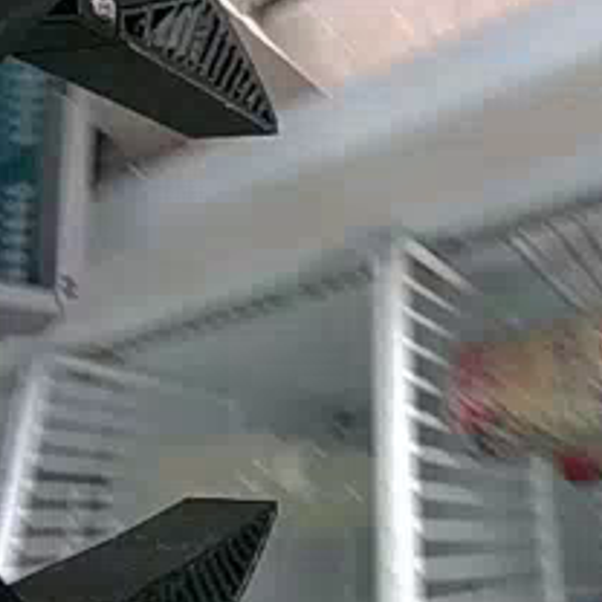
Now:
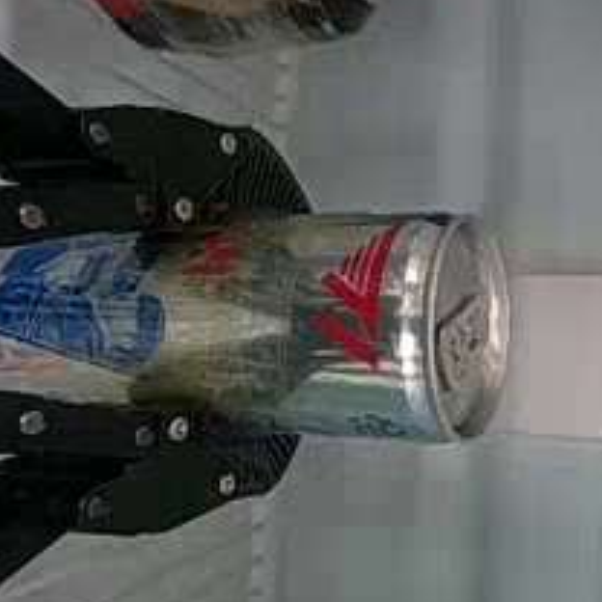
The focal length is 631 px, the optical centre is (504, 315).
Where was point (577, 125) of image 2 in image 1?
out of view
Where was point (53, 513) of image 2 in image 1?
on the gripper
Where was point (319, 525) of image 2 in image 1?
out of view
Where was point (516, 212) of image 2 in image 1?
out of view
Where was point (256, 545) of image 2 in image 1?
out of view
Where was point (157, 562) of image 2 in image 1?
out of view
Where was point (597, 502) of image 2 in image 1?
out of view
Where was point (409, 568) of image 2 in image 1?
out of view
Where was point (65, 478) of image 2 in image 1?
on the gripper
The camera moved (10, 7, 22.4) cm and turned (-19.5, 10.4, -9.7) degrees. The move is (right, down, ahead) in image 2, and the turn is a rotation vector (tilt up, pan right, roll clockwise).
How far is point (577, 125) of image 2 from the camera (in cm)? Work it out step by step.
In image 1: out of view, so can't triangulate
Depth by eye ≈ 34.7 cm
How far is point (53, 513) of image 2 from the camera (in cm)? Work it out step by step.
In image 1: it moves with the camera, so can't triangulate
Depth by eye ≈ 10.9 cm
